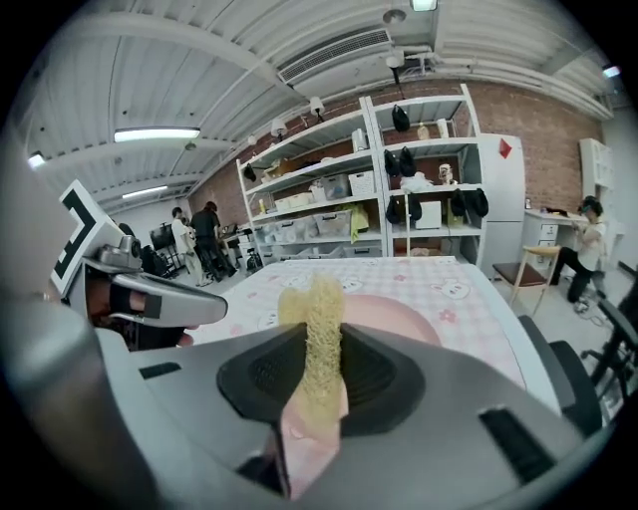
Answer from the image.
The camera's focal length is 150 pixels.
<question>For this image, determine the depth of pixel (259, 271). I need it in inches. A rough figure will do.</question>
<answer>24</answer>
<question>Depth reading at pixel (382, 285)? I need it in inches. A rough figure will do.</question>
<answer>14</answer>
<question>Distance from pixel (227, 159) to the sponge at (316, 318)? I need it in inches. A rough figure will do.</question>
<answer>160</answer>
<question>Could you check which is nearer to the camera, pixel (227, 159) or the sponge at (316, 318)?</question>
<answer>sponge at (316, 318)</answer>
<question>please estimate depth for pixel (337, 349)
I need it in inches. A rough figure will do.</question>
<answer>4</answer>
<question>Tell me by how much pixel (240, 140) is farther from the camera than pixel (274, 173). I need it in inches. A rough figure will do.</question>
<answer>31</answer>
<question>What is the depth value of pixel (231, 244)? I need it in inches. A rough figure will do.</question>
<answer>120</answer>
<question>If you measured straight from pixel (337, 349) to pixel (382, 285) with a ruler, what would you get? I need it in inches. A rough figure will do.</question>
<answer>12</answer>
